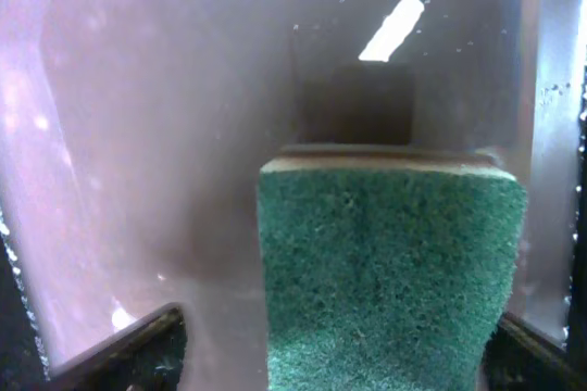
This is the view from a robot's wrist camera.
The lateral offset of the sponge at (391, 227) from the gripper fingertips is 1.2 cm to the right.
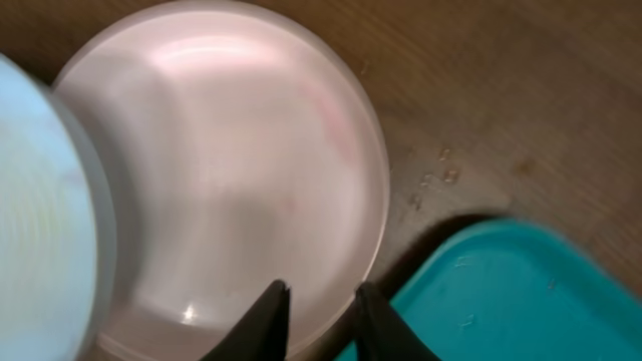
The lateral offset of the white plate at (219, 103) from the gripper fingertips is 5.7 cm to the left.
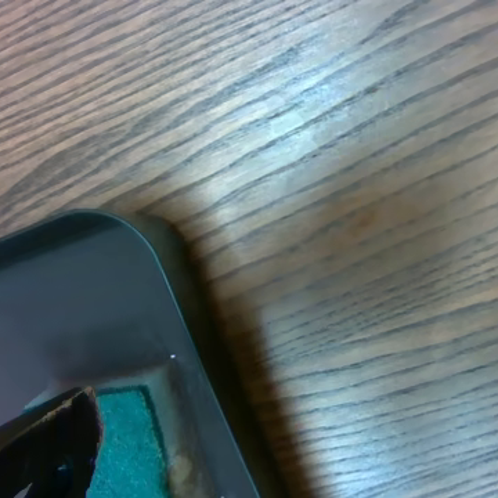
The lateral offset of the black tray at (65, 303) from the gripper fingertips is 11.0 cm to the left.
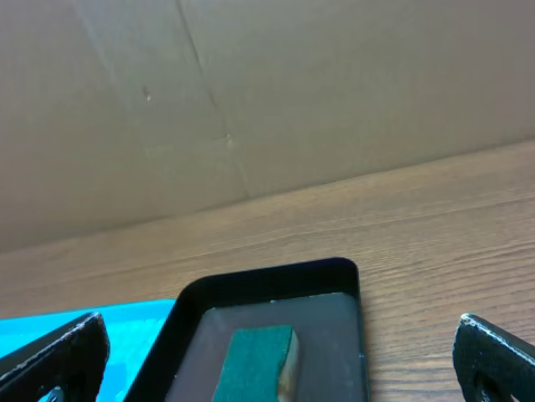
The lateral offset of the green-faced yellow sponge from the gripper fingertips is 1.6 cm to the left.
